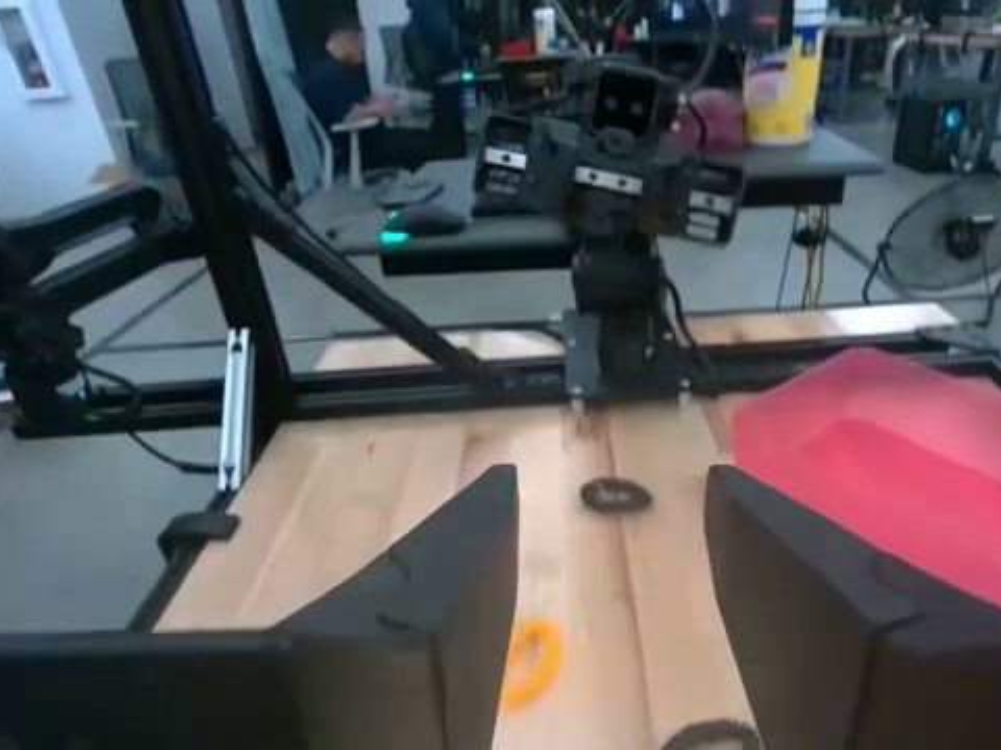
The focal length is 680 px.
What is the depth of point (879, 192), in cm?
417.0
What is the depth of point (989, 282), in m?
2.802
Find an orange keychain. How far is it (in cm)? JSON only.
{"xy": [539, 632], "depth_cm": 44.0}
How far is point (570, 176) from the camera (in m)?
0.449
